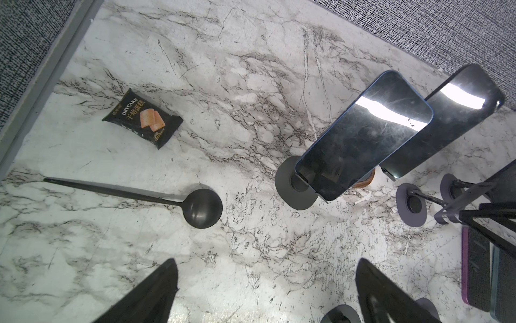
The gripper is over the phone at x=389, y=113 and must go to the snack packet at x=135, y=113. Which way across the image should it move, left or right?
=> Left
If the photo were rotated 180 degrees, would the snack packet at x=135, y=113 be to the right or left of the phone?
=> Right
